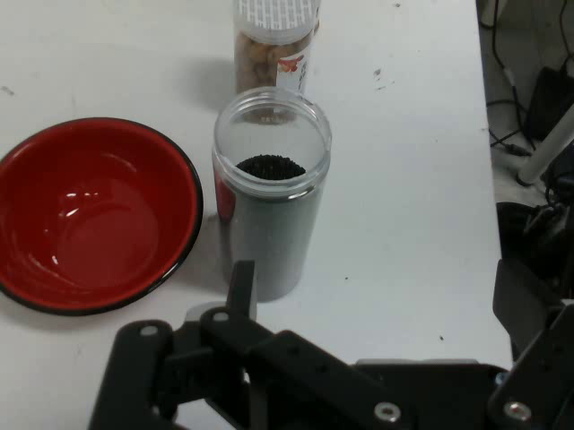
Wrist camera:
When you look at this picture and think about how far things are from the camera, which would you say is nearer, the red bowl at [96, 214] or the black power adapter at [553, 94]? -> the red bowl
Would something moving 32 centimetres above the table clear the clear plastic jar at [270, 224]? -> yes
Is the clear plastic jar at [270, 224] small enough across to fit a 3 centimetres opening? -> no
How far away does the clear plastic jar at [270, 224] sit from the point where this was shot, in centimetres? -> That's 30.2 centimetres.
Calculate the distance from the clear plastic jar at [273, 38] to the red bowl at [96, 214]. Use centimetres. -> It comes to 19.8 centimetres.
